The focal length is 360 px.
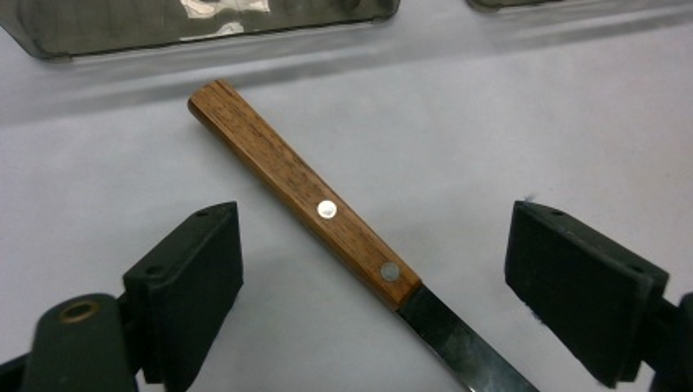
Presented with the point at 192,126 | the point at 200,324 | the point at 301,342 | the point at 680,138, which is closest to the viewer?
the point at 200,324

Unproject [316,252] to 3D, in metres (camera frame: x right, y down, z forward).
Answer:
(-0.010, 0.019, 0.118)

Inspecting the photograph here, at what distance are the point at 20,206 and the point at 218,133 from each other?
66 millimetres

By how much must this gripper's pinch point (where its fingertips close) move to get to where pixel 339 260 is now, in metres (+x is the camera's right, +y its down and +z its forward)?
(-0.012, 0.014, 0.005)

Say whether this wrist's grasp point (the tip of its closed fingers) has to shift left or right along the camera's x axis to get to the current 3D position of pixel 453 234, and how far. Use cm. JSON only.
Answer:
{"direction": "right", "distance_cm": 2.9}

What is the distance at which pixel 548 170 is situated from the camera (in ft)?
0.46

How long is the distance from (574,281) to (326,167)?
84 millimetres

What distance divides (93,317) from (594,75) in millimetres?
205

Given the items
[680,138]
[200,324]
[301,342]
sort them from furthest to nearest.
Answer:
1. [680,138]
2. [301,342]
3. [200,324]

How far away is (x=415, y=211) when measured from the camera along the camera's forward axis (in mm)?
128

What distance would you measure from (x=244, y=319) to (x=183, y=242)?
1.82 inches

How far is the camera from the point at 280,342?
106 mm

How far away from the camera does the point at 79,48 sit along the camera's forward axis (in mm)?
129

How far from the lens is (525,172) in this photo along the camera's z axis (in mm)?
140

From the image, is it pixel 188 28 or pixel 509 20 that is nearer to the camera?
pixel 188 28

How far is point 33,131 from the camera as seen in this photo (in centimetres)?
12.3

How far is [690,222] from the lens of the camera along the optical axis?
5.49 inches

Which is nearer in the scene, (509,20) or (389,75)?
(389,75)

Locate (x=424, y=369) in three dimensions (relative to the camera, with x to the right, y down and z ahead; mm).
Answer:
(24, 53, 108)

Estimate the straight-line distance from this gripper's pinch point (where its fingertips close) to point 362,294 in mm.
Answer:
25

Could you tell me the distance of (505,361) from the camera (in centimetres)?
10.7

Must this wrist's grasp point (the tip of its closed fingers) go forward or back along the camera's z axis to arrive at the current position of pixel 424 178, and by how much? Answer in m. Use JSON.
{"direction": "forward", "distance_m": 0.020}

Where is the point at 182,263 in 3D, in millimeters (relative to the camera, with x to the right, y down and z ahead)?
(-30, 12, 64)

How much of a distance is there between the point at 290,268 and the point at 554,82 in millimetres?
143

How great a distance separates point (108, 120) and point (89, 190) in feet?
0.09

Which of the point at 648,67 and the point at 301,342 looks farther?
the point at 648,67

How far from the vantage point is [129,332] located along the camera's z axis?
0.06 meters
